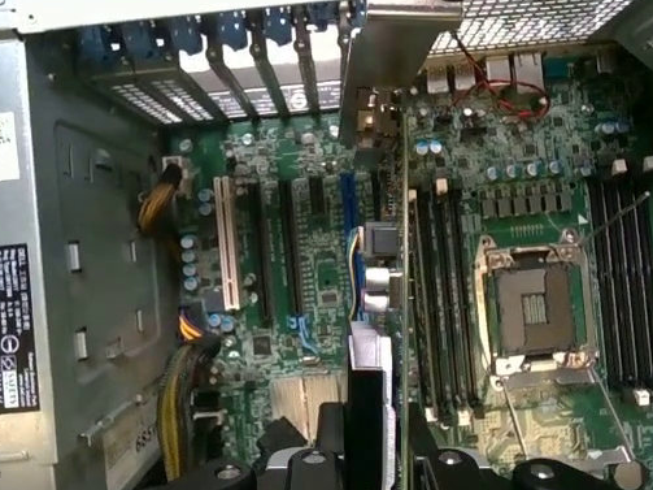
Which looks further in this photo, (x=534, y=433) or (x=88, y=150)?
(x=534, y=433)

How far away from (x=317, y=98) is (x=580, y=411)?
0.869 ft

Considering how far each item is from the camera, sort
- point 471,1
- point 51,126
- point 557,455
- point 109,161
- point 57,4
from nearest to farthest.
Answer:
point 57,4
point 51,126
point 471,1
point 109,161
point 557,455

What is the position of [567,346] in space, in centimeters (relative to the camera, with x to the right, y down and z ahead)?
(15.9, 6.6, 33.4)

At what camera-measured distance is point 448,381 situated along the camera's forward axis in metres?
0.34

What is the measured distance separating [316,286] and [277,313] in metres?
0.03

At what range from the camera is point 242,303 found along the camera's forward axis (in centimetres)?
33.7

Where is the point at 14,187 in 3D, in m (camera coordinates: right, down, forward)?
(-0.120, -0.022, 0.196)

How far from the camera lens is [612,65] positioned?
12.21 inches

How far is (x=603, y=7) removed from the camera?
24.9cm

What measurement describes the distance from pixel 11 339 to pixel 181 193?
150 mm

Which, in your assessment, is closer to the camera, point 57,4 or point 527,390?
point 57,4

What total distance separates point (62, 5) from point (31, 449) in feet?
0.55

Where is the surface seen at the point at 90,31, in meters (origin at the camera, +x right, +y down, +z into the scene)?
(-0.102, -0.092, 0.216)

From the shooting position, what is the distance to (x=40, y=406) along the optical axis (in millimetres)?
196

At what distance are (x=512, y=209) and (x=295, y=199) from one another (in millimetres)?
143

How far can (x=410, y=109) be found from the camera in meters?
0.34

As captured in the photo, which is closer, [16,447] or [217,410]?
[16,447]

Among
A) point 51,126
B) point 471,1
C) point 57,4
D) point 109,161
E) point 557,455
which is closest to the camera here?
point 57,4

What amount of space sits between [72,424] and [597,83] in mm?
359

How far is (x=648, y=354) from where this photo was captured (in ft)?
1.09

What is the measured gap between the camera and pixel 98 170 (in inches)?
9.86

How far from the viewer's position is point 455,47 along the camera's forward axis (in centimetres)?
29.4
